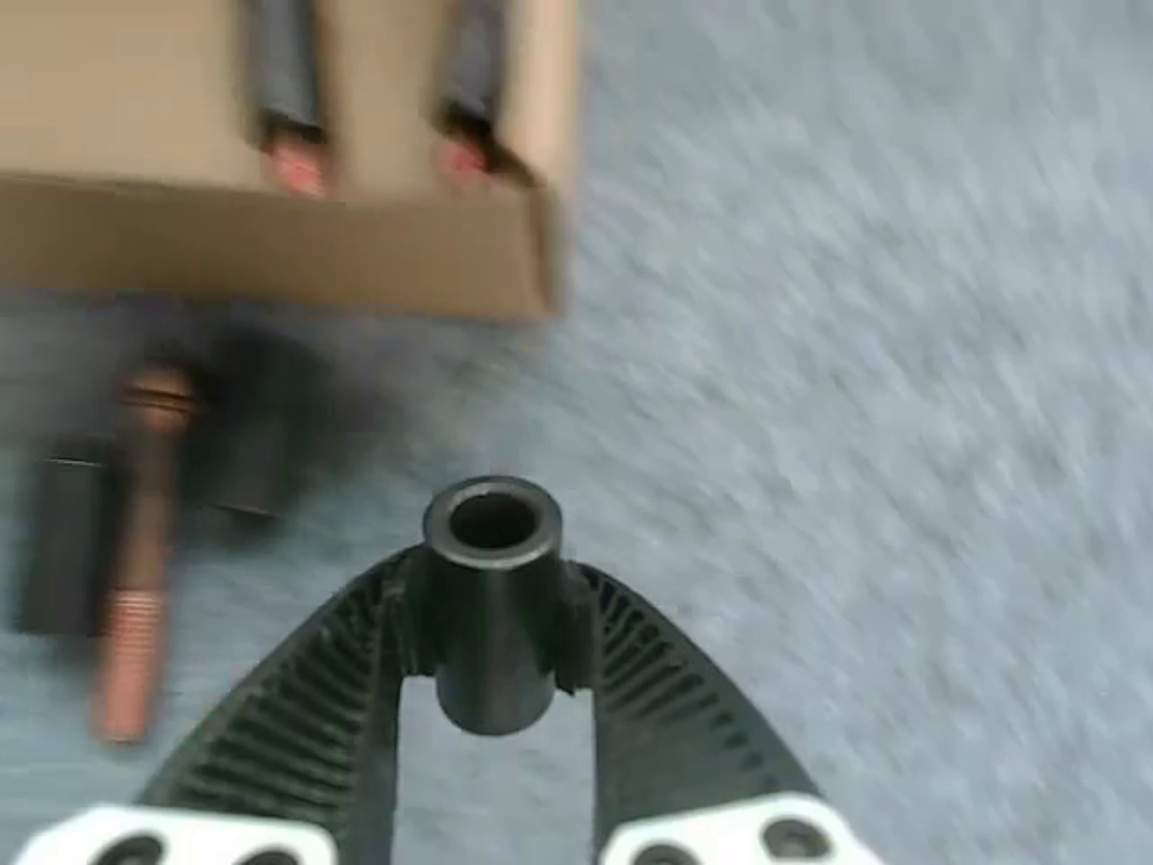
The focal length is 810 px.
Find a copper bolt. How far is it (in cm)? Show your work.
Location: (163, 400)
Edges: (126, 741), (163, 366)
Apparent span = sqrt((163 - 126)^2 + (741 - 366)^2) = 377 px
Physical span ≈ 8.0 cm
Depth = focal length * physical span / apparent span = 810 * 8.0 / 377 = 17.2 cm
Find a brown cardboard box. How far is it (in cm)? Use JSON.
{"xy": [134, 127], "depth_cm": 19.9}
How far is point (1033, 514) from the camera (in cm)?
17.7
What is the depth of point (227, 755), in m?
0.084
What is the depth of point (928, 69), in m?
0.196
